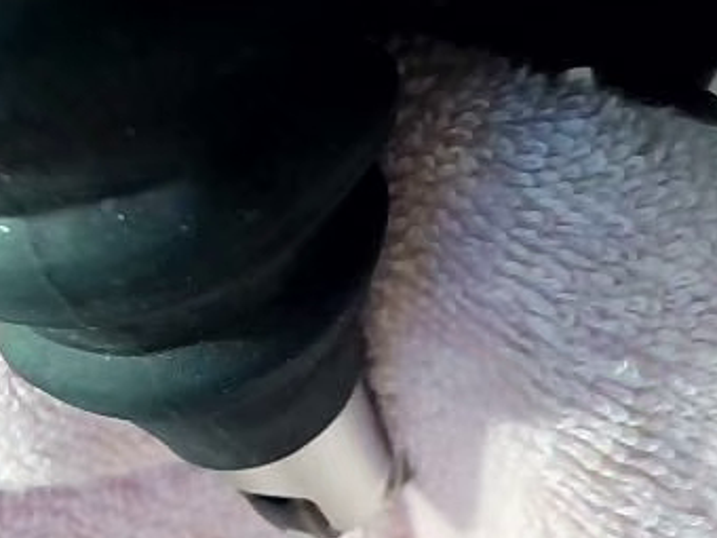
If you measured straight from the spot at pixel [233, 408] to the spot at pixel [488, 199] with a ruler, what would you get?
Around 3.4 centimetres
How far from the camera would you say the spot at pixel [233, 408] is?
Around 6.6 centimetres
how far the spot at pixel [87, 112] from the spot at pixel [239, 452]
Around 3.8 centimetres
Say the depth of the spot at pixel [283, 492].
Around 7.8 centimetres
